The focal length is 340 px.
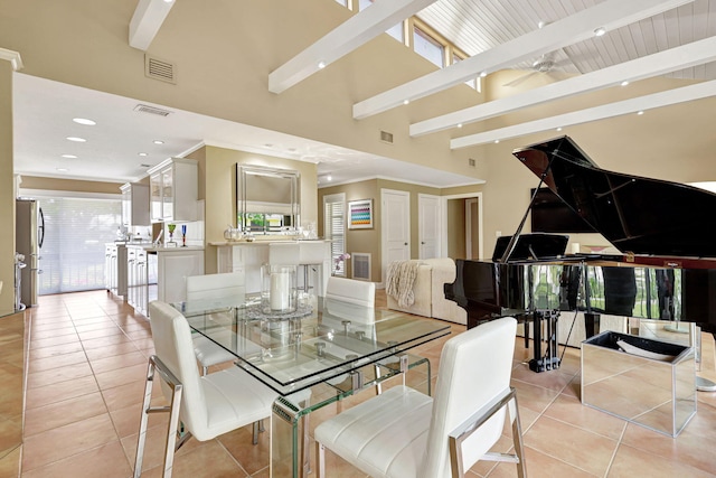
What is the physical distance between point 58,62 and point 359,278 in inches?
231

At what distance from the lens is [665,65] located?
11.1 feet

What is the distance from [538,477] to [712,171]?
6.36 meters

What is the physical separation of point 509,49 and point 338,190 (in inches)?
203

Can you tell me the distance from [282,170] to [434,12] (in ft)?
12.8

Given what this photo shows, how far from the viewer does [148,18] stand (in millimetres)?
2748

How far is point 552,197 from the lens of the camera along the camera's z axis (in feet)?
19.8

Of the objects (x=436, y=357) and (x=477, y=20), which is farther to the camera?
(x=477, y=20)

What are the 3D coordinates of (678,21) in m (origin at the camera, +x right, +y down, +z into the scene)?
(3.73, -2.53, 3.96)

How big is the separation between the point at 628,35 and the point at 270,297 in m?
5.67

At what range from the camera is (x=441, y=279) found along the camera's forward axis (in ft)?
14.1

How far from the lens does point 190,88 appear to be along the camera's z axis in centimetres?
348

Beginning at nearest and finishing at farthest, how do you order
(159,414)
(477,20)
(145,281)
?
(159,414)
(145,281)
(477,20)

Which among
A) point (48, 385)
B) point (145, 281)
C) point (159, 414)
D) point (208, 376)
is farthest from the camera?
point (145, 281)

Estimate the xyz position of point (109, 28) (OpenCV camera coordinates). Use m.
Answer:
(-2.20, -1.86, 3.00)

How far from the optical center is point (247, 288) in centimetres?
483

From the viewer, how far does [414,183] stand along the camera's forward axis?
26.1 ft

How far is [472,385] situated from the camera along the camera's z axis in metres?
0.99

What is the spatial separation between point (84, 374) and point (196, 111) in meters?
2.59

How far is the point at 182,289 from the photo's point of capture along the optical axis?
4422 mm

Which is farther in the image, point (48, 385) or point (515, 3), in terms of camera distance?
point (515, 3)

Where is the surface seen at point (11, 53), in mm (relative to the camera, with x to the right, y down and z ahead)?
(-2433, -1305, 2391)
